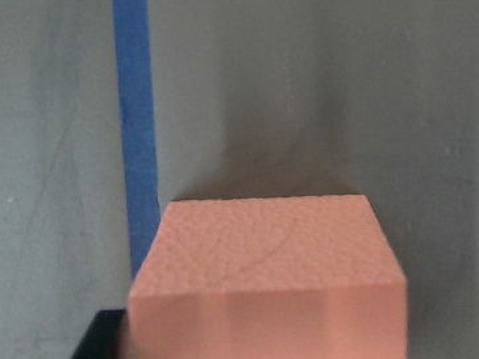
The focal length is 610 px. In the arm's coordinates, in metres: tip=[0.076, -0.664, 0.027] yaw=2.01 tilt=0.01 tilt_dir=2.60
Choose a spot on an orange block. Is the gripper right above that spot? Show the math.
Orange block: pixel (269, 301)
Spot straight below the gripper: (312, 320)
Gap right in the image ≈ -0.012 m
Gap up in the image ≈ 0.020 m
Image right, in the arm's axes = (cos(yaw), sin(yaw)) = (cos(2.01), sin(2.01)) = (-0.425, 0.905)
Image up, in the arm's axes = (-sin(yaw), cos(yaw)) = (-0.905, -0.425)
Move = gap right · image right + gap up · image up = -0.012 · (-0.425, 0.905) + 0.020 · (-0.905, -0.425) = (-0.013, -0.019) m
Goal = tip + move = (0.076, -0.664) + (-0.013, -0.019) = (0.063, -0.683) m
Length of the move = √((-0.013)² + (-0.019)²) = 0.023 m
Lined up (within 0.02 m)? 0.023 ≥ 0.02, so no
